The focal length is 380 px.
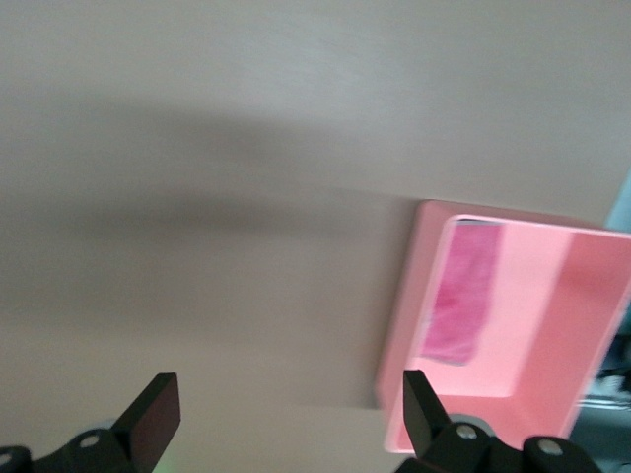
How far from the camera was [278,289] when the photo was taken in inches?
19.69

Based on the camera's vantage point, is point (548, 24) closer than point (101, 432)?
No

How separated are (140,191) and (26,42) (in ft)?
0.584

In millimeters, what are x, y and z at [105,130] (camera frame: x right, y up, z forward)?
(-234, 118, 416)

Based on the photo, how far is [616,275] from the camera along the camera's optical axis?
0.466 meters

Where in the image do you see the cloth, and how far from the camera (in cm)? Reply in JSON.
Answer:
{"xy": [461, 296], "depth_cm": 52.6}

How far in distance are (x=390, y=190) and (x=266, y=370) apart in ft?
0.993

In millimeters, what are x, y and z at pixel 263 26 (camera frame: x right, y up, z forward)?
(-57, 223, 398)

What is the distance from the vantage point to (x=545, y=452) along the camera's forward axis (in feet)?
0.303

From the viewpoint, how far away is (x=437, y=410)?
0.382ft

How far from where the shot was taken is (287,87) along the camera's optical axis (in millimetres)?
420

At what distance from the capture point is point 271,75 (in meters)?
0.414

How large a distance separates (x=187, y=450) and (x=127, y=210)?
37.9 cm

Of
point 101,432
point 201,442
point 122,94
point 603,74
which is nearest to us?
point 101,432

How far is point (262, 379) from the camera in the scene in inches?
21.47

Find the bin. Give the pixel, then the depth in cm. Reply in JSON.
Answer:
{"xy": [409, 296], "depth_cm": 48.6}

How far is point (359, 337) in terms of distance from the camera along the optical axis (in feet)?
1.764

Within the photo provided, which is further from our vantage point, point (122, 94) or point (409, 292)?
point (409, 292)

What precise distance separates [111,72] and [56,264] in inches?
9.38
